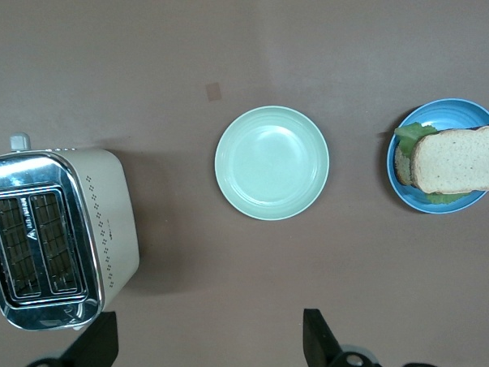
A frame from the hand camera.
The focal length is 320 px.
(1) Which is nearer the fingertip pads, the toaster or the mint-green plate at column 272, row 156?
Solution: toaster
